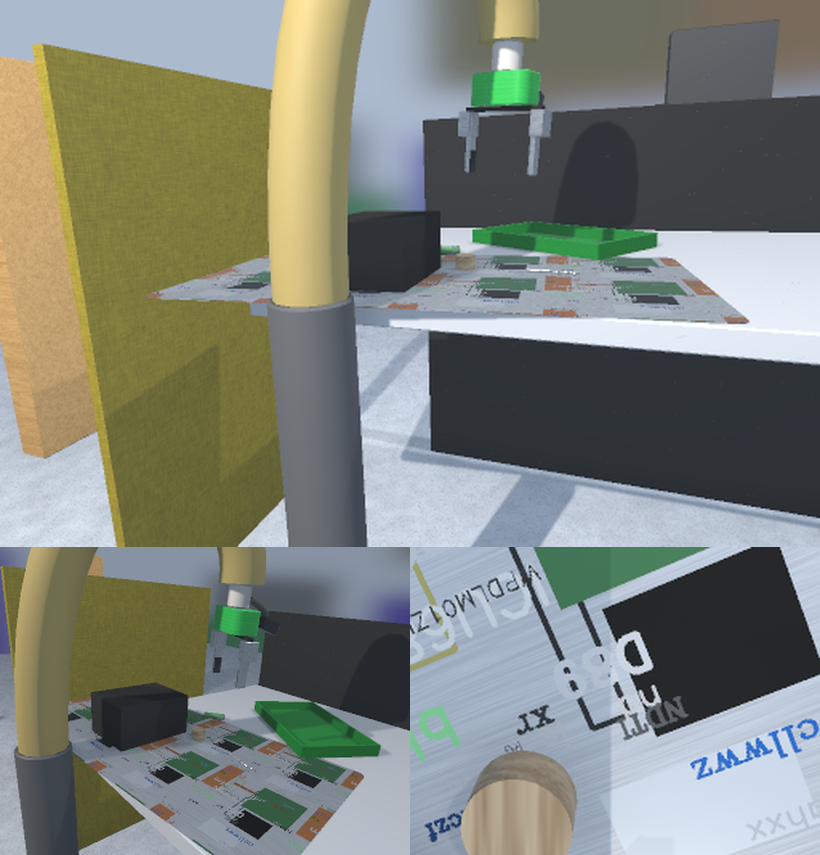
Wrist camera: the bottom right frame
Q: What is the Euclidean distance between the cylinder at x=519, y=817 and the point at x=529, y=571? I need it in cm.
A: 6.2 cm.
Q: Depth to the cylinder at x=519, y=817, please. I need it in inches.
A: 9.0 in.
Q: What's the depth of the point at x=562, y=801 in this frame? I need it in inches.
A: 9.0 in.
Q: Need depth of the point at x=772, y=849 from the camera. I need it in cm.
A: 25.2 cm.
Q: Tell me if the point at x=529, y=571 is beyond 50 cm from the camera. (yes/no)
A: No.
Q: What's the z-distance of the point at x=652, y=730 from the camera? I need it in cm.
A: 24.2 cm.
